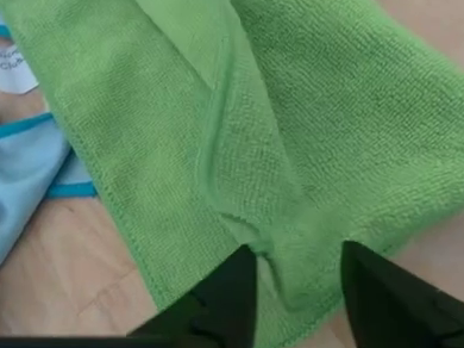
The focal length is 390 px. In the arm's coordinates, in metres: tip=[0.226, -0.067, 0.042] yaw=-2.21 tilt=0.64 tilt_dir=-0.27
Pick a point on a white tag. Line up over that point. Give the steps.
White tag: at (14, 81)
Spot straight below the gripper: (311, 262)
Offset right in the picture ≈ -0.167 m
Offset up in the picture ≈ 0.101 m
Picture right, in the arm's axes = (cos(yaw), sin(yaw)) = (cos(-2.21), sin(-2.21)) = (-0.597, -0.803)
Picture up, in the arm's axes = (-sin(yaw), cos(yaw)) = (0.803, -0.597)
Move = offset right · picture right + offset up · picture up = -0.167 · (-0.597, -0.803) + 0.101 · (0.803, -0.597) = (0.181, 0.074) m
Target = tip + move = (0.226, -0.067) + (0.181, 0.074) = (0.407, 0.007) m
Length of the move = √(0.181² + 0.074²) = 0.196 m
Lined up before moving (within 0.02 m)? 0.196 ≥ 0.02, so no
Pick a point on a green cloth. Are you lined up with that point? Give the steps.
Green cloth: at (192, 110)
Spot straight below the gripper: (311, 262)
Offset right in the picture ≈ -0.055 m
Offset up in the picture ≈ 0.069 m
Picture right, in the arm's axes = (cos(yaw), sin(yaw)) = (cos(-2.21), sin(-2.21)) = (-0.597, -0.803)
Picture up, in the arm's axes = (-sin(yaw), cos(yaw)) = (0.803, -0.597)
Move = offset right · picture right + offset up · picture up = -0.055 · (-0.597, -0.803) + 0.069 · (0.803, -0.597) = (0.088, 0.003) m
Target = tip + move = (0.226, -0.067) + (0.088, 0.003) = (0.314, -0.064) m
Length of the move = √(0.088² + 0.003²) = 0.088 m
Lined up (within 0.02 m)? 0.088 ≥ 0.02, so no
